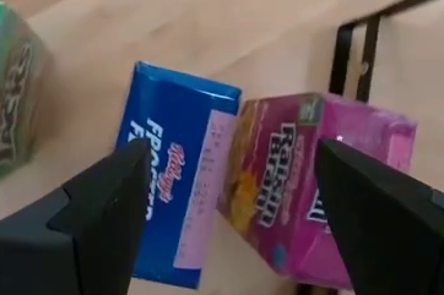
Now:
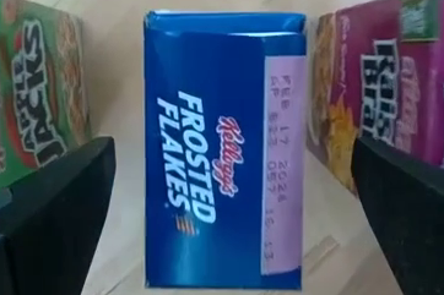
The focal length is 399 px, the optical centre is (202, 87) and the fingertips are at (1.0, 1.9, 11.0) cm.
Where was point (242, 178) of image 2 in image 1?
[177, 190]
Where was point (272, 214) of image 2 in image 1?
[191, 222]
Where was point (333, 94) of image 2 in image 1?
[244, 162]
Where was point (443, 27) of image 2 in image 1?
[323, 119]
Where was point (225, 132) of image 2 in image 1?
[173, 154]
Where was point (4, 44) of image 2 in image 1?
[9, 55]
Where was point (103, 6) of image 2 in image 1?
[73, 49]
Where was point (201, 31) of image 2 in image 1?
[174, 82]
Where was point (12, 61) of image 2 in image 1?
[9, 70]
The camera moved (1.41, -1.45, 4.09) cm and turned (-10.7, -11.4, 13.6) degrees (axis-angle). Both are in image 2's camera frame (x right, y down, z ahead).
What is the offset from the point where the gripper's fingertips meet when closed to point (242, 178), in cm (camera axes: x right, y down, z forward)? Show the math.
Match in image 1: (177, 190)
Lens distortion: small
With the camera's turn undone = (177, 190) rotated by (10.7, 11.4, -13.6) degrees = (272, 108)
Shift in y = 108 − 178 = -70 px
Pixels from centre = 108 − 87 = 21 px
Depth = (focal length × move down − pixels from centre × move ahead) / shift = (399 × (-1.45) − 21 × 4.09) / (-70) = (-578.55 − 85.89) / (-70) = -664.44 / (-70) = 9.5 cm
Right of the camera = (x − centre x) × depth / focal length = (242 − 202) × 9.5 / 399 = 1.0 cm
Down from the camera = (y − centre y) × depth / focal length = (178 − 87) × 9.5 / 399 = 2.2 cm
From the fingertips = (right, down, depth) − fingertips = (1.0, 2.2, 9.5) − (1.0, 1.9, 11.0) = (0.0, 0.3, -1.5) cm
Between the fingers? yes
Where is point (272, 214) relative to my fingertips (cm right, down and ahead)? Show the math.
Match in image 1: (191, 222)
Lens distortion: small
With the camera's turn undone = (191, 222) rotated by (10.7, 11.4, -13.6) degrees = (292, 135)
Shift in y = 135 − 214 = -79 px
Pixels from centre = 135 − 87 = 48 px
Depth = (focal length × move down − pixels from centre × move ahead) / shift = (399 × (-1.45) − 48 × 4.09) / (-79) = (-578.55 − 196.32) / (-79) = -774.87 / (-79) = 9.8 cm
Right of the camera = (x − centre x) × depth / focal length = (272 − 202) × 9.8 / 399 = 1.7 cm
Down from the camera = (y − centre y) × depth / focal length = (214 − 87) × 9.8 / 399 = 3.1 cm
From the fingertips = (right, down, depth) − fingertips = (1.7, 3.1, 9.8) − (1.0, 1.9, 11.0) = (0.7, 1.2, -1.2) cm
Between the fingers? yes
